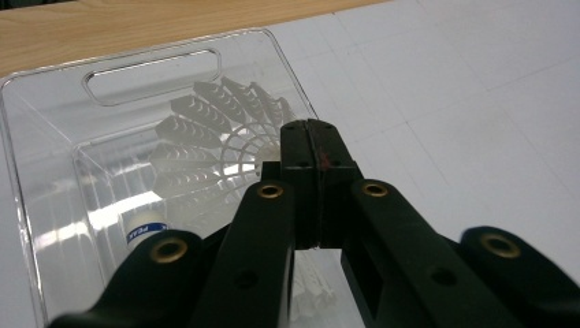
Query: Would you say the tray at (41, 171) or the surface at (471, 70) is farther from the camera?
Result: surface at (471, 70)
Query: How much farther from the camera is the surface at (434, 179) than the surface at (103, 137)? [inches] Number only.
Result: 1.6
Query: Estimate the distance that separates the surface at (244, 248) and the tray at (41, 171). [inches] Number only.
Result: 8.9
